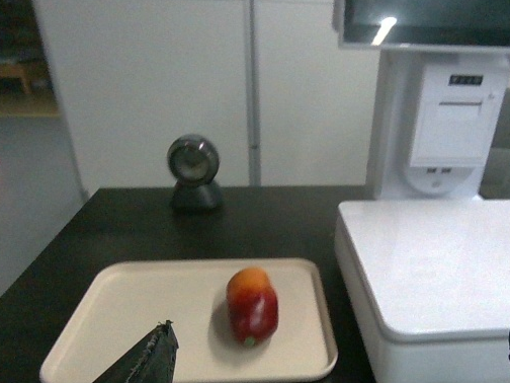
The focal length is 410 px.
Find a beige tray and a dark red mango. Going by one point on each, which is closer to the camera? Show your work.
Beige tray: pixel (143, 321), depth ≈ 49.0 cm
Dark red mango: pixel (253, 304), depth ≈ 43.9 cm
Depths: 43.9 < 49.0
Closer to the camera: dark red mango
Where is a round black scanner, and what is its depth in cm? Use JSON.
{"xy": [194, 171], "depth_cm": 73.5}
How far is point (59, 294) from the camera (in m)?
0.538
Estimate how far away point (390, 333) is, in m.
0.365
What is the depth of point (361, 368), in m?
0.433
